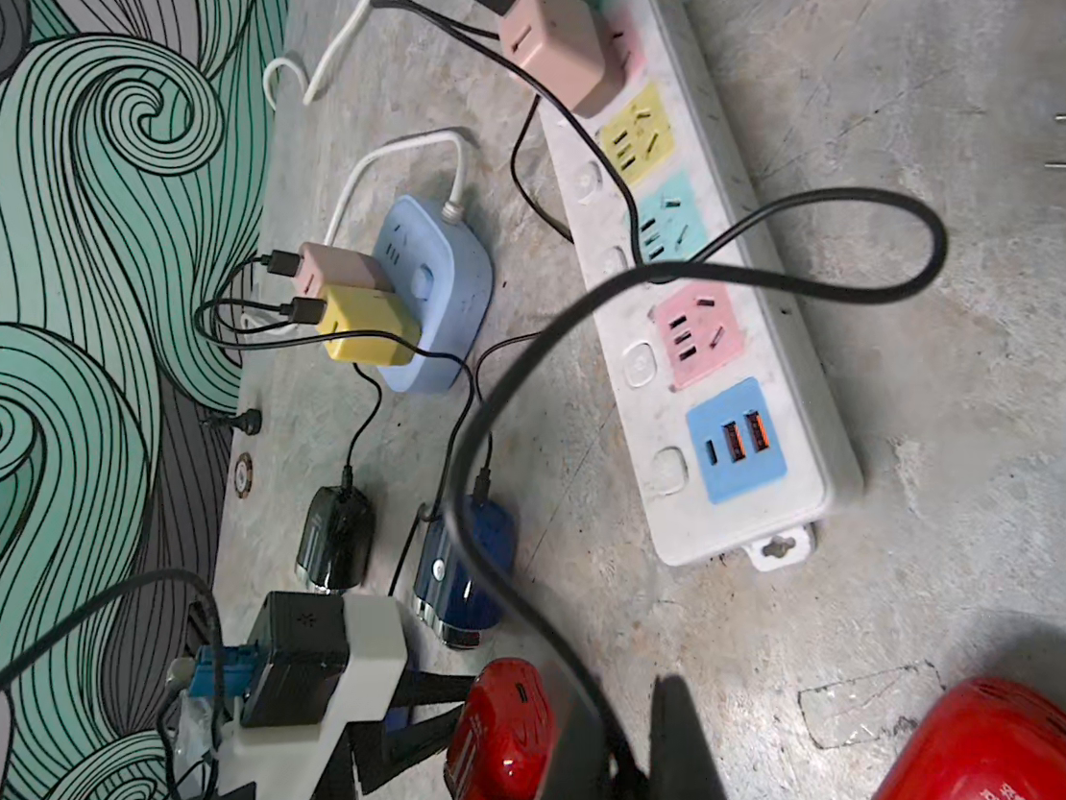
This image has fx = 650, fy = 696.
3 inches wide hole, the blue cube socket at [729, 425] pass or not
yes

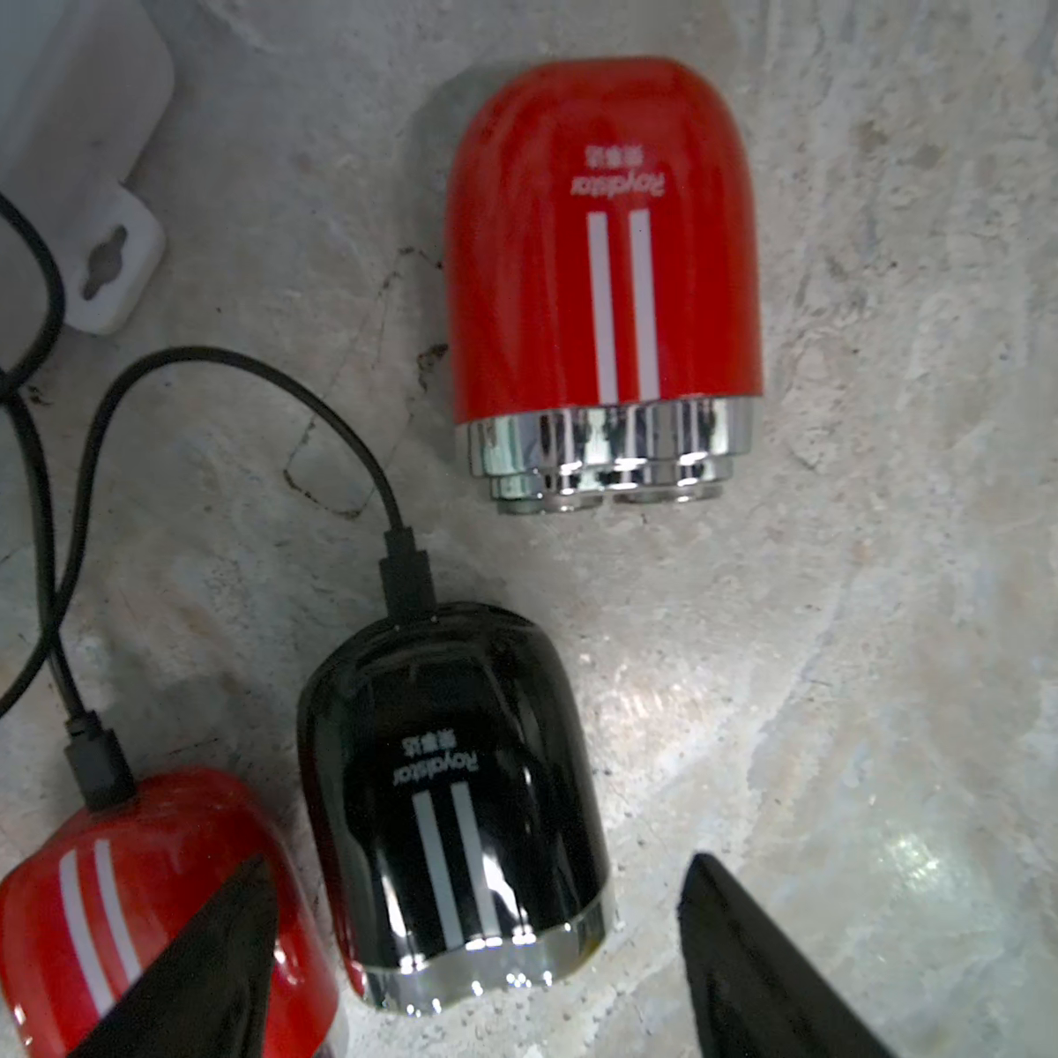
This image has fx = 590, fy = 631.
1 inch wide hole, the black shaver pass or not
no

